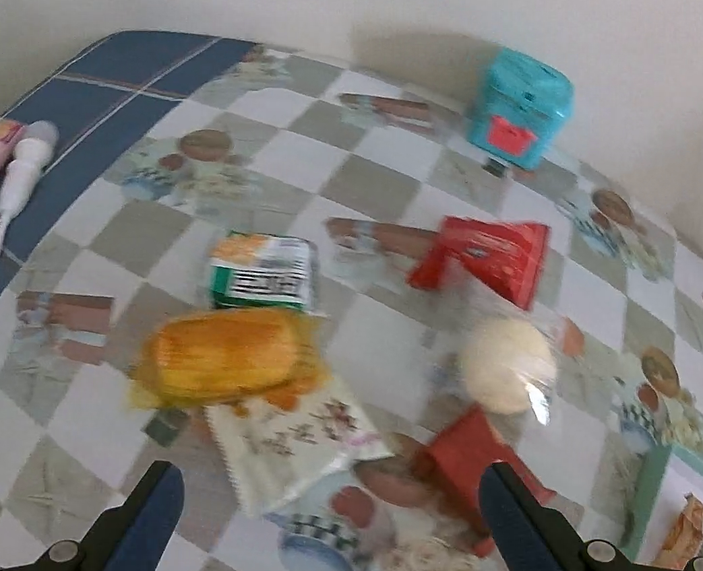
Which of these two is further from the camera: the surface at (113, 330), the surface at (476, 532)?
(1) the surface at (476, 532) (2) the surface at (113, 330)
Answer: (2)
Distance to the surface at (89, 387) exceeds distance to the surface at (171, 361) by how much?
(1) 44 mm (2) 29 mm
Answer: (2)
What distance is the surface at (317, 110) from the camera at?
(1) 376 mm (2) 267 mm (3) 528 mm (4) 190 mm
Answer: (1)
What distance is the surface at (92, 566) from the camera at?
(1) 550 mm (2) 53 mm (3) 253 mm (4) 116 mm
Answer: (2)
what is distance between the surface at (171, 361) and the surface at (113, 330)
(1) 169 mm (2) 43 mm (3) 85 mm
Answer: (3)
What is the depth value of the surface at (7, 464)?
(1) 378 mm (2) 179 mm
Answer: (2)
